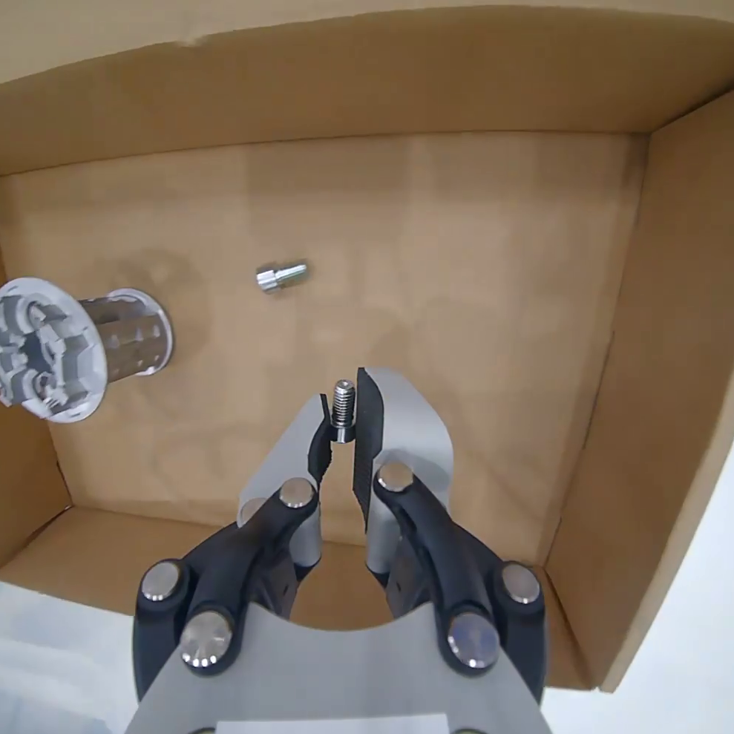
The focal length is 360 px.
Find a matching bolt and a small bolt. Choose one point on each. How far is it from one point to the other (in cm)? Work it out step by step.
Matching bolt: at (279, 276), depth ≈ 16.3 cm
Small bolt: at (341, 415), depth ≈ 11.4 cm
Offset in the image plane ≈ 6.6 cm
Depth offset = 16.3 - 11.4 = 4.9 cm
Straight-line distance = √(offset in the image plane² + depth offset²) = √(6.6² + 4.9²) = 8.2 cm
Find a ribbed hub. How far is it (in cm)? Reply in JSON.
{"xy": [71, 350], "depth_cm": 13.5}
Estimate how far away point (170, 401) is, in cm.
20.7
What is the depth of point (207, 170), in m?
0.163
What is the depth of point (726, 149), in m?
0.089
